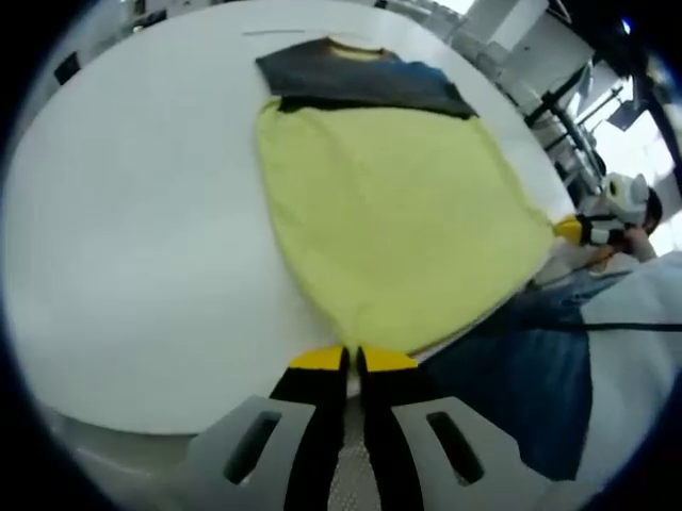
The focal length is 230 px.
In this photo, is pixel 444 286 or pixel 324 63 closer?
pixel 444 286

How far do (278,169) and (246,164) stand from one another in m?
0.030

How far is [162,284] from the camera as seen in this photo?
0.395ft

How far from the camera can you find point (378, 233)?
0.173 metres

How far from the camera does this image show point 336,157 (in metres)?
0.186

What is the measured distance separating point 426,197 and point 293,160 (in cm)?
12.4

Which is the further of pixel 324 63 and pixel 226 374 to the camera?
pixel 324 63

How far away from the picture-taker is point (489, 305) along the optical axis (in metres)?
0.176

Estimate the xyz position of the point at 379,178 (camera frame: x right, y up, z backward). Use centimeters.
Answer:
(2.6, 6.3, -19.0)

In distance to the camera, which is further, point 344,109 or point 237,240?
point 344,109

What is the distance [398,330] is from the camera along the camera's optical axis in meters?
0.139

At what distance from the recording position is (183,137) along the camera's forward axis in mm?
158

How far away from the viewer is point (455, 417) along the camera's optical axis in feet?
0.162

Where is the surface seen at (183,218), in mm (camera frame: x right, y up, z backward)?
(-128, 24, -139)

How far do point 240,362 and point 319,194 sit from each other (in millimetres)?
135

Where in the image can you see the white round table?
[128, 234]

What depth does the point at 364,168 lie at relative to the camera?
190mm

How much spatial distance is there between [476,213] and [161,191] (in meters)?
0.309
